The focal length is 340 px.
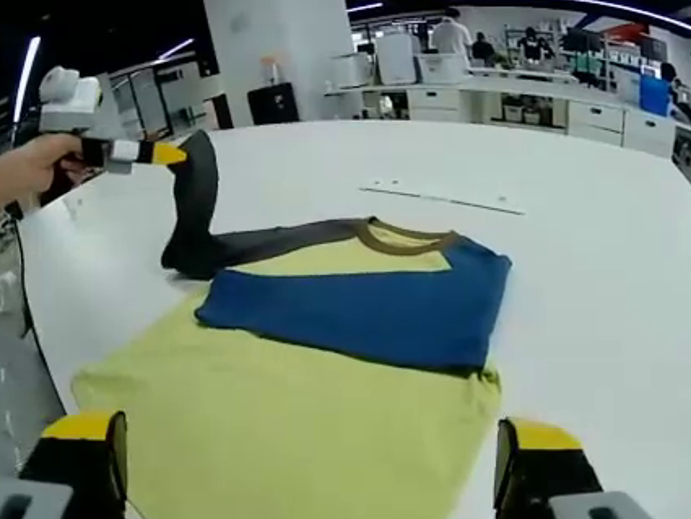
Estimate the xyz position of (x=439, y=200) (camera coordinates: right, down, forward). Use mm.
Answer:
(157, -96, 548)

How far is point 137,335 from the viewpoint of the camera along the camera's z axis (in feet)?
1.137

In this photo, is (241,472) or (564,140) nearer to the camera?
(241,472)

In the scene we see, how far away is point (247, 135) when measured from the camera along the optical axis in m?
1.347

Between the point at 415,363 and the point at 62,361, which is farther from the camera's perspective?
the point at 62,361

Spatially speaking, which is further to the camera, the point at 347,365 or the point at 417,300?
the point at 417,300

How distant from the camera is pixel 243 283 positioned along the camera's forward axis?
397mm

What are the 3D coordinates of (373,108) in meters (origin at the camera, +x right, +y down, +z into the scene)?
(0.300, -1.479, 3.139)

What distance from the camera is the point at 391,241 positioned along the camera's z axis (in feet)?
1.462

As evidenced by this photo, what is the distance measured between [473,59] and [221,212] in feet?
17.379

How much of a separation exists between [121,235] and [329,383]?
614mm

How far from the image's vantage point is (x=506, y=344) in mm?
280

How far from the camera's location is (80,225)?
2.498 feet

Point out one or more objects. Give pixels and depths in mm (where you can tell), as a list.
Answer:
- dark sleeve [194, 204]: 382 mm
- white table [613, 267]
- shirt [303, 412]: 251 mm
- brown collar [405, 235]: 457 mm
- blue sleeve [360, 303]: 350 mm

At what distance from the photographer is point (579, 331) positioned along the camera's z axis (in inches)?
10.75

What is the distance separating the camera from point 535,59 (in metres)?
4.233

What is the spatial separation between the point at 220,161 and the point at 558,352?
1031mm

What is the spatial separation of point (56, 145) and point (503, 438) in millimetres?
409
